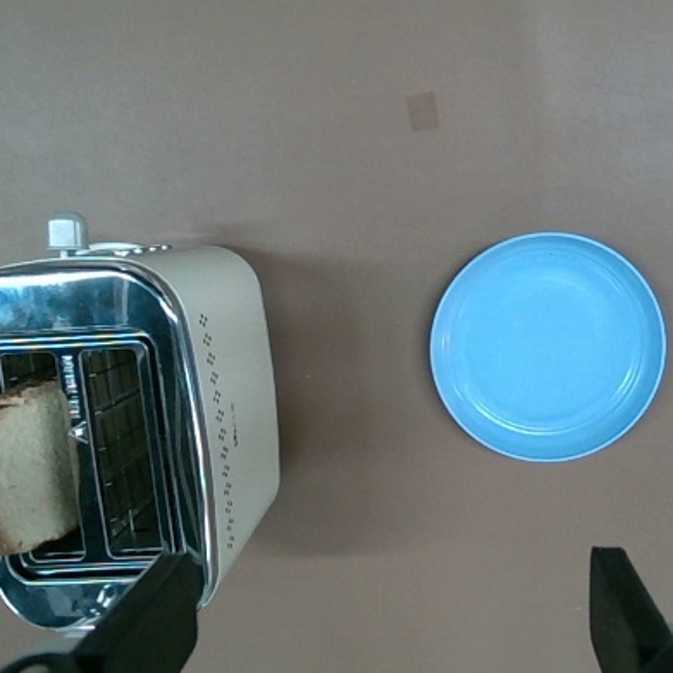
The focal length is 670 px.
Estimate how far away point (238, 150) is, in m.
0.569
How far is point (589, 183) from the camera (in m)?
0.567
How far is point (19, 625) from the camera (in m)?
0.643
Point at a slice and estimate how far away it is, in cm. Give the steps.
Location: (14, 456)
Endpoints: (0, 397), (29, 549)
Size in the image = sqrt((29 - 0)^2 + (549 - 397)^2) = 155 px
Physical size: about 9.6 cm
Depth = focal length * physical size / size in the image = 670 * 9.6 / 155 = 41.5 cm
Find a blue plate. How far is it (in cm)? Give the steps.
Location: (546, 338)
Endpoints: (431, 346), (665, 346)
Size in the image = 665 - 431 = 234 px
Physical size: about 19.9 cm
Depth = focal length * physical size / size in the image = 670 * 19.9 / 234 = 57.0 cm
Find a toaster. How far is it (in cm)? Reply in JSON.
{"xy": [148, 333], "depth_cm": 40.7}
